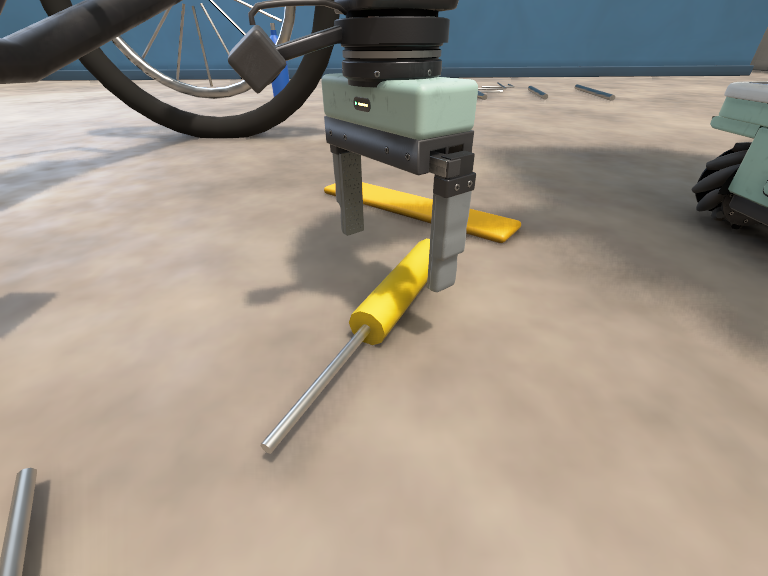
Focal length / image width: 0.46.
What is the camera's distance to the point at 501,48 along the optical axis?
2441 millimetres

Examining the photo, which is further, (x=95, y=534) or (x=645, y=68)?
(x=645, y=68)

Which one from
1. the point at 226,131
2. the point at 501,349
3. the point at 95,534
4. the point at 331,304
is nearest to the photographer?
the point at 95,534

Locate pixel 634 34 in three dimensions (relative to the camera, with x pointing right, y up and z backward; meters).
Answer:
(1.628, 1.647, -2.396)

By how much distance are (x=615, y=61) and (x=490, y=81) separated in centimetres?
96.4

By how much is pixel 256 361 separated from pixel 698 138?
1.149m

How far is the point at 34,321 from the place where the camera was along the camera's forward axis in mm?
320

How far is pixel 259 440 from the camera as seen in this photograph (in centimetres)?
22.3

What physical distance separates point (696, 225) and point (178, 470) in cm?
61.4

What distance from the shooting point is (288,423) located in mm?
210

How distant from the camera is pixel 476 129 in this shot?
101.5 centimetres

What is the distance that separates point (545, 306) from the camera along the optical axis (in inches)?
13.13

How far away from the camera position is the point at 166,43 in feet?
7.986

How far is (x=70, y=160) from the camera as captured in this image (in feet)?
2.521

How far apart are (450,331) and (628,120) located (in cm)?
119.1

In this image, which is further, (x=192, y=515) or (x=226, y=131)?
(x=226, y=131)

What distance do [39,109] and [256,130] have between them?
1117 mm

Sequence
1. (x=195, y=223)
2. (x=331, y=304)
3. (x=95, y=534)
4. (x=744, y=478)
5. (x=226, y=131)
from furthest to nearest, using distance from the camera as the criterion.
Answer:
(x=226, y=131) > (x=195, y=223) > (x=331, y=304) > (x=744, y=478) > (x=95, y=534)

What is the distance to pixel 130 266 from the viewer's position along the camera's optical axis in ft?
1.308

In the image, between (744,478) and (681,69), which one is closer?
(744,478)

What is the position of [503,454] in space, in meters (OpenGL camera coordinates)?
(0.069, -0.097, -0.214)

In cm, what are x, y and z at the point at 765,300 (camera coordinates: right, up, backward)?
(35.1, -1.1, -33.9)

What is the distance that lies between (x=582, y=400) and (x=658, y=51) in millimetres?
3225
